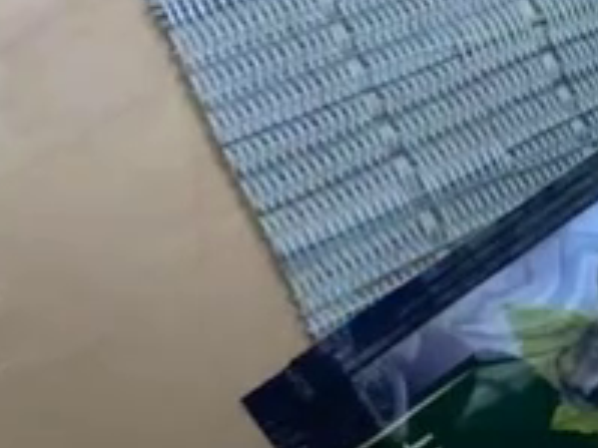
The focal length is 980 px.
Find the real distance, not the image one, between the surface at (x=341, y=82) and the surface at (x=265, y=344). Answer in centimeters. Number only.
3
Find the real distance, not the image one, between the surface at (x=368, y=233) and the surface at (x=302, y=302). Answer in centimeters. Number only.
1
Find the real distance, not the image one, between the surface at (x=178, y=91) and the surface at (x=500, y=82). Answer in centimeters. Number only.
4
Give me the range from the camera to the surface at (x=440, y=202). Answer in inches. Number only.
4
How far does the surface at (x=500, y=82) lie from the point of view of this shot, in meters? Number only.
0.12
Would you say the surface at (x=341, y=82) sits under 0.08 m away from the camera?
nope
